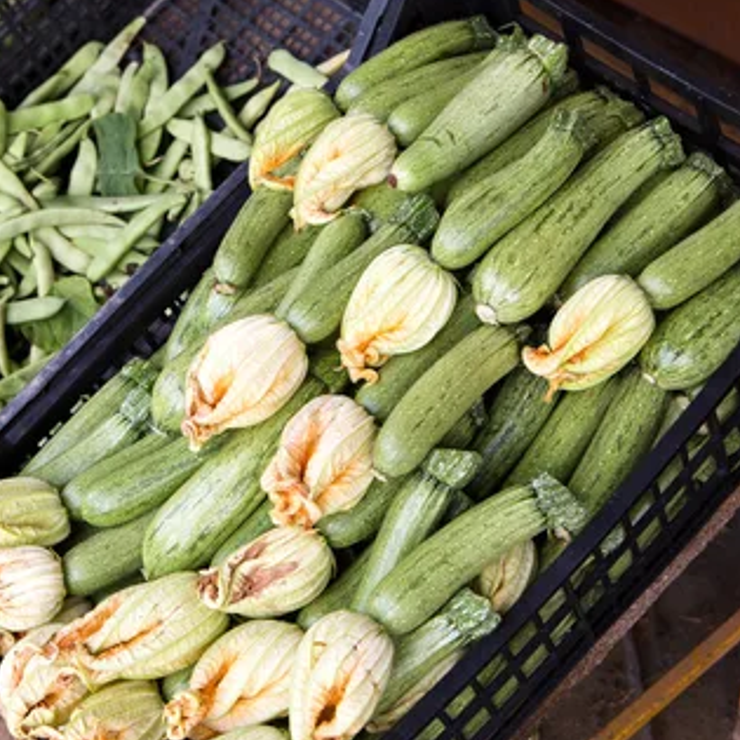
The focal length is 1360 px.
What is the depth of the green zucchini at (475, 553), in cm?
185.2
